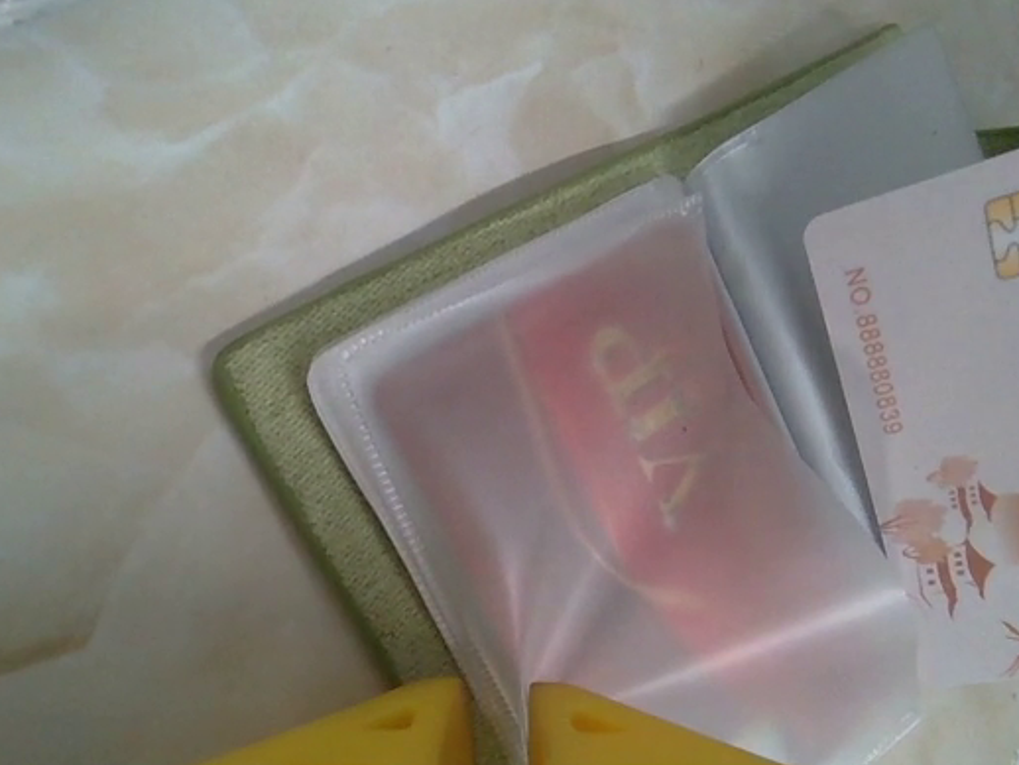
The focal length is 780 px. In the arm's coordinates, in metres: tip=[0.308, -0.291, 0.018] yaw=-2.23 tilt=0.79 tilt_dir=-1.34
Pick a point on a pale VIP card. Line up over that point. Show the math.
Pale VIP card: at (972, 286)
Going straight down, the gripper lands at: (483, 718)
Offset right in the picture ≈ 0.056 m
Offset up in the picture ≈ 0.056 m
Picture right, in the arm's axes = (cos(yaw), sin(yaw)) = (cos(-2.23), sin(-2.23)) = (-0.612, -0.790)
Picture up, in the arm's axes = (-sin(yaw), cos(yaw)) = (0.790, -0.612)
Move = offset right × picture right + offset up × picture up = 0.056 × (-0.612, -0.790) + 0.056 × (0.790, -0.612) = (0.010, -0.079) m
Target = tip + move = (0.308, -0.291) + (0.010, -0.079) = (0.318, -0.370) m
Distance to move = √(0.010² + (-0.079)²) = 0.080 m
Lined up already (within 0.02 m)? 0.080 ≥ 0.02, so no
